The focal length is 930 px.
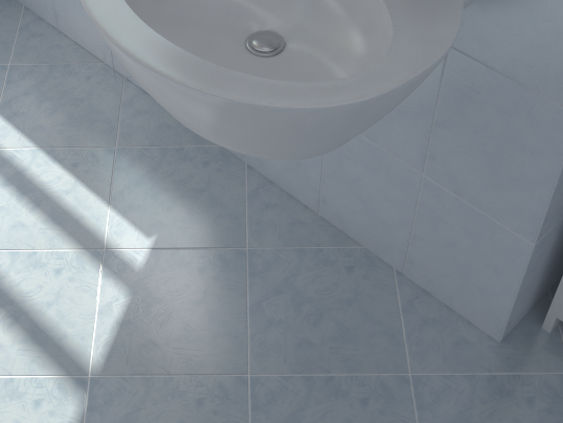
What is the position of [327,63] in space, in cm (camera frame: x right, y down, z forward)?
(7, -24, 150)

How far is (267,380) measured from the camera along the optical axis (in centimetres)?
194

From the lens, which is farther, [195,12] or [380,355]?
[380,355]

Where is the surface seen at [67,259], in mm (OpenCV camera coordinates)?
(-496, 110, 2129)

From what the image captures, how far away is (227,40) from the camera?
1.55 metres

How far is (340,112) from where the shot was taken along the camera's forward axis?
127 cm

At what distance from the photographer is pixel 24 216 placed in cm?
221

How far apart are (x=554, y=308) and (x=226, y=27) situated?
93 centimetres

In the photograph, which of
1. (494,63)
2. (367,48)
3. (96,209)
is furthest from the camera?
(96,209)

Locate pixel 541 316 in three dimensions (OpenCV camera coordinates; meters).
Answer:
(0.56, 0.23, 2.06)

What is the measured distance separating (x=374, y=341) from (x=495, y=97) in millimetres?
640

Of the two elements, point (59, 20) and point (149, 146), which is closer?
point (149, 146)

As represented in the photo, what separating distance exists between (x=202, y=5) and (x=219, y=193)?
0.74 meters

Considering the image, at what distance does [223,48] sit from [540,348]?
3.19 feet

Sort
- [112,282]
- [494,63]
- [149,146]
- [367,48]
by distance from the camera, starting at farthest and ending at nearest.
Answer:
1. [149,146]
2. [112,282]
3. [494,63]
4. [367,48]

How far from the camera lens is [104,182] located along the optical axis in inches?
89.9

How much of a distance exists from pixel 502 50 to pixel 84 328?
106 centimetres

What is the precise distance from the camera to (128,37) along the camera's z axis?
4.41 ft

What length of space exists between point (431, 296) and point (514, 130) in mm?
571

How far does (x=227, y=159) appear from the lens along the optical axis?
234 centimetres

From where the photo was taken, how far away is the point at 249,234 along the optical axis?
86.3 inches

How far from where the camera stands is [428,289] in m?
2.09

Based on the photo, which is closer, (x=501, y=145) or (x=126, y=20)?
(x=126, y=20)
